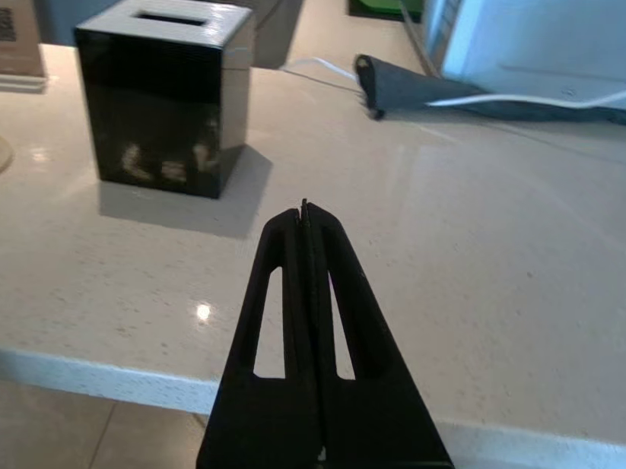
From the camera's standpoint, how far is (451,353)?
343 millimetres

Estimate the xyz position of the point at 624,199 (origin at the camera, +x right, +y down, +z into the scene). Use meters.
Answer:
(0.316, -0.036, 0.531)

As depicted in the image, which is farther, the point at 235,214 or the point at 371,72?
the point at 371,72

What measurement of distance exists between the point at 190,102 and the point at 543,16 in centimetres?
47.2

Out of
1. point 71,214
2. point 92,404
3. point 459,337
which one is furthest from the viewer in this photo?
point 92,404

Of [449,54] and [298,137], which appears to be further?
[449,54]

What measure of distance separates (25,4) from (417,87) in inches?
19.80

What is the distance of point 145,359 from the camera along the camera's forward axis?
30.9cm

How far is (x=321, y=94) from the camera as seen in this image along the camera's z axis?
67.9 centimetres

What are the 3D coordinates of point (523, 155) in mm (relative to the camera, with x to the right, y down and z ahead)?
(235, -89, 575)

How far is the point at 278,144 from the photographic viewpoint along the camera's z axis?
1.825ft

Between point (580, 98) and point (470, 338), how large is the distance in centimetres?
47.6

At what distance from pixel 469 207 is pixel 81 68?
14.71 inches

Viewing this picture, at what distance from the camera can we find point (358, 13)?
1.02 m

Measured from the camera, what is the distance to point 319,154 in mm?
544

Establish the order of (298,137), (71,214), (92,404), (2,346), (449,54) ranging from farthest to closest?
(92,404) > (449,54) > (298,137) > (71,214) > (2,346)

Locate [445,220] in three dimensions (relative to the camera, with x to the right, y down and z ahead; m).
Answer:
(0.121, -0.013, 0.466)

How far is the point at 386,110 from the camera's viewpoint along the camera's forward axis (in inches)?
25.78

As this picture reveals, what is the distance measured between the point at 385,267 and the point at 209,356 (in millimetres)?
165

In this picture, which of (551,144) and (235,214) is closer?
(235,214)

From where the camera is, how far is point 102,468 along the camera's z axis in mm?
1002

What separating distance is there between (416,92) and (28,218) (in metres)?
0.48

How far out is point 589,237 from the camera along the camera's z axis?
470 millimetres
